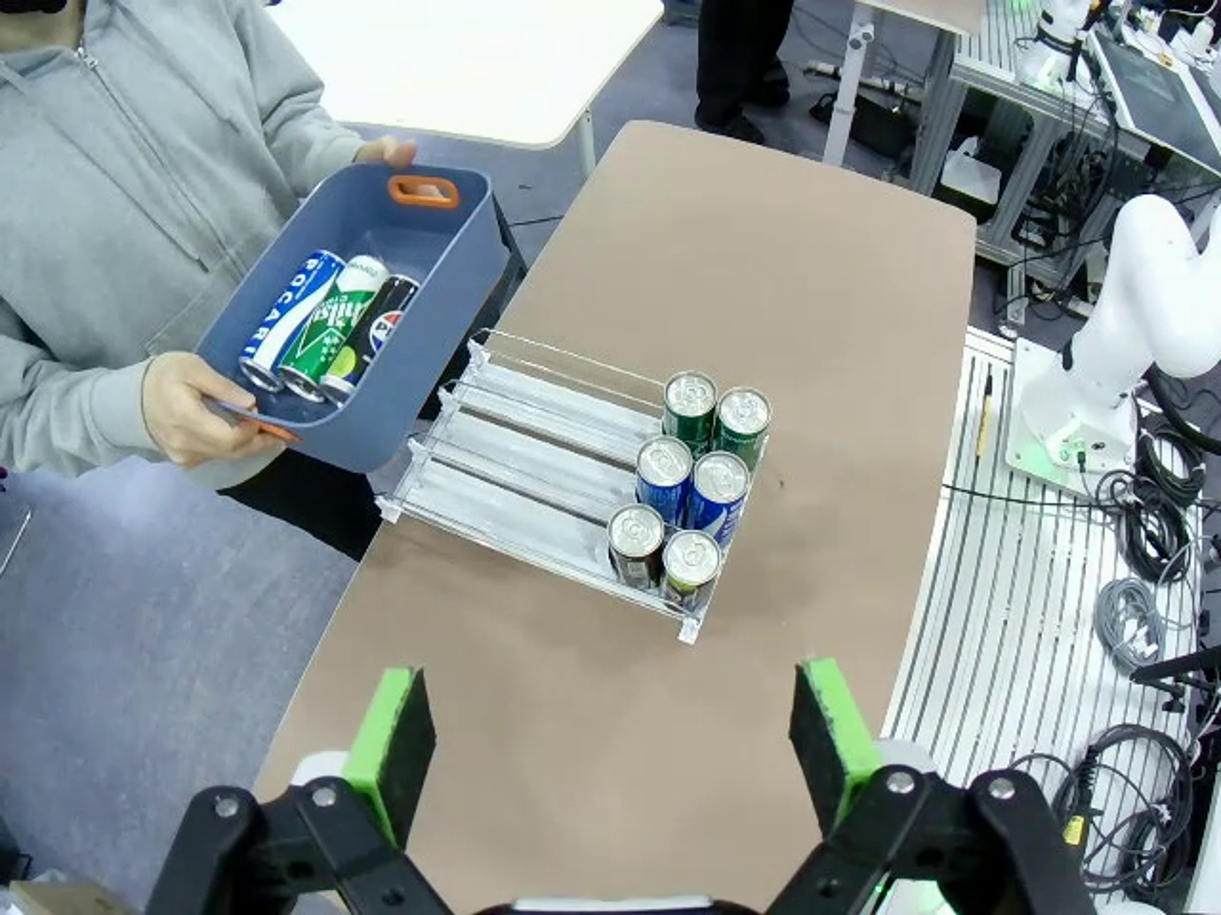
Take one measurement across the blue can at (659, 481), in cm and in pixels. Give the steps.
Real span ~ 4.7 cm
Edge pixels: (638, 481), (689, 481)
Apparent span = 689 - 638 = 51 px
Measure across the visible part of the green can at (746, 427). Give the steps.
Real span ~ 5.2 cm
Edge pixels: (716, 420), (768, 433)
Apparent span = sqrt((768 - 716)**2 + (433 - 420)**2) = 54 px
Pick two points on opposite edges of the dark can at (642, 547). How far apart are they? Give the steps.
Real span ~ 4.6 cm
Edge pixels: (609, 547), (661, 547)
Apparent span = 661 - 609 = 52 px
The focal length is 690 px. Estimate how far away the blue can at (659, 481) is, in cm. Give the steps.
Depth = focal length * real span / apparent span = 690 * 4.7 / 51 = 63.6 cm
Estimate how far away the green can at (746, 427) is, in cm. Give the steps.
Depth = focal length * real span / apparent span = 690 * 5.2 / 54 = 66.4 cm
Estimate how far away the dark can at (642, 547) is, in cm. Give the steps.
Depth = focal length * real span / apparent span = 690 * 4.6 / 52 = 61.0 cm
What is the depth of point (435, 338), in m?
0.582
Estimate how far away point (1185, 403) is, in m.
1.621
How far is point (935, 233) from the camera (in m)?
0.928
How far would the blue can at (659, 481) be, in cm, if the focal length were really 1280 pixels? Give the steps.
Depth = focal length * real span / apparent span = 1280 * 4.7 / 51 = 118.0 cm
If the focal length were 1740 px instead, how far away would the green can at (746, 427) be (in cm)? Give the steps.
Depth = focal length * real span / apparent span = 1740 * 5.2 / 54 = 167.6 cm
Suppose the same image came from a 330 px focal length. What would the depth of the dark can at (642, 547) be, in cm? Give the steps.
Depth = focal length * real span / apparent span = 330 * 4.6 / 52 = 29.2 cm
